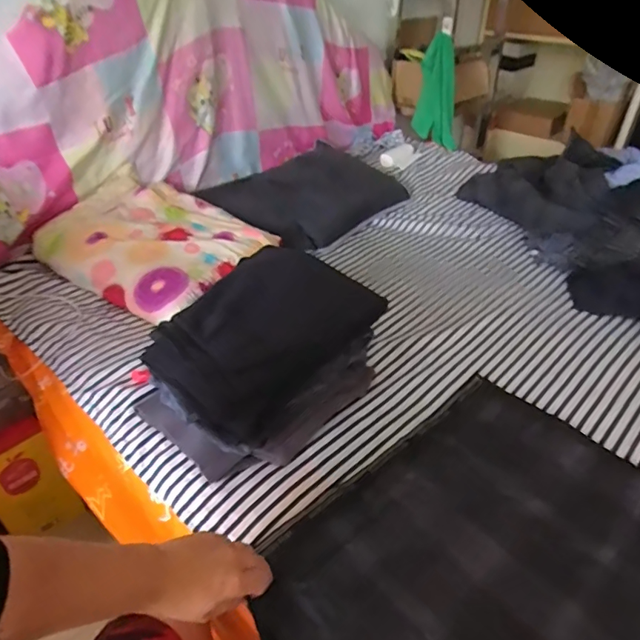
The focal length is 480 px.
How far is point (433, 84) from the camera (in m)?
1.68
